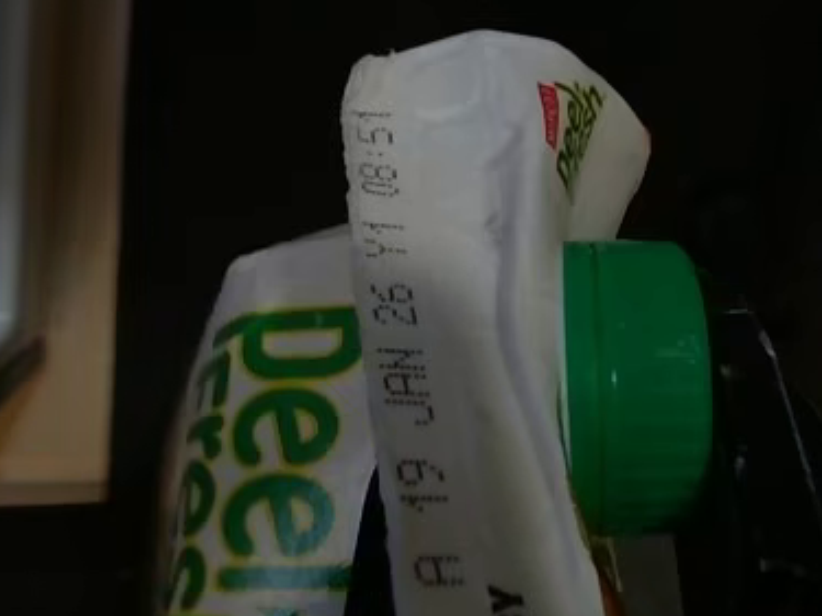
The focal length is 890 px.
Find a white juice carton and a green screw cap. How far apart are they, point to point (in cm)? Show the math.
White juice carton: pixel (448, 426), depth ~ 6.8 cm
Green screw cap: pixel (638, 382), depth ~ 7.3 cm
Difference across the image ~ 1.5 cm
Depth difference = 7.3 - 6.8 = 0.5 cm
Distance = sqrt(difference across the image**2 + depth difference**2) = sqrt(1.5**2 + 0.5**2) = 1.6 cm
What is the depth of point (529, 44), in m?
0.094
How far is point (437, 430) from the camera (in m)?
0.068
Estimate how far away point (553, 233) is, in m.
0.081
